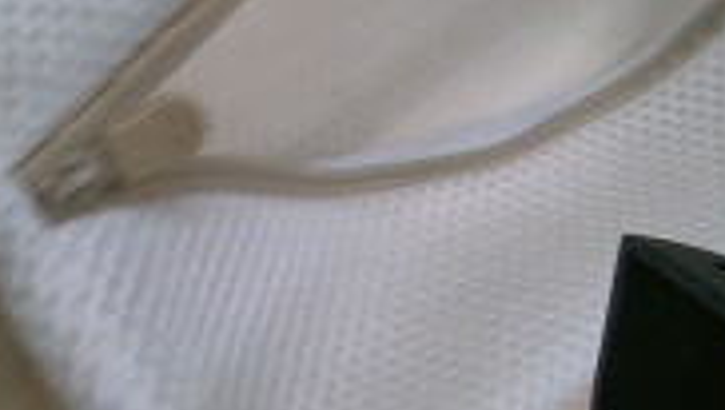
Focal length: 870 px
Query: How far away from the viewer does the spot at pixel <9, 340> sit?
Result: 15.6 cm
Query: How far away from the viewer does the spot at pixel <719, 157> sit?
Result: 21.9 cm
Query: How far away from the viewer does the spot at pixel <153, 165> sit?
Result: 17.1 cm
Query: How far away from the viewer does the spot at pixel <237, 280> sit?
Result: 17.2 cm
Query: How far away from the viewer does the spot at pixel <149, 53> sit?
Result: 16.7 cm
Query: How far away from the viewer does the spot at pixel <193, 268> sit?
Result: 17.0 cm
